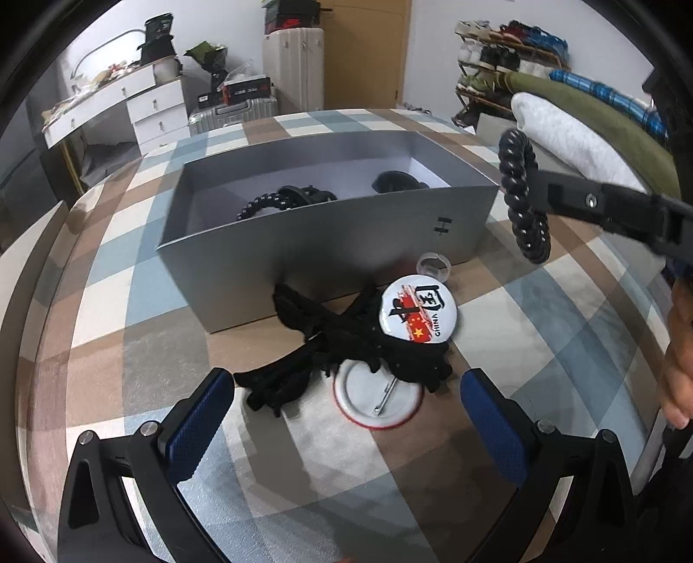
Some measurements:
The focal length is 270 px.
In camera coordinates, the surface at 326,90 has a depth of 166.1 cm.
Between the surface at 365,182 and the surface at 296,473, the nearer to the camera turns out to be the surface at 296,473.
The camera is separated from the surface at 359,494 by 9.2 cm.
As far as I can tell, the surface at 573,262 is 19.7 cm from the camera.
Along the camera's viewing axis, the surface at 410,393 is 12.0 cm out.
The distance of the surface at 296,473 from the surface at 410,393 is about 6.5 cm.
As far as I can tell, the surface at 401,237 is 13.6 cm from the camera.
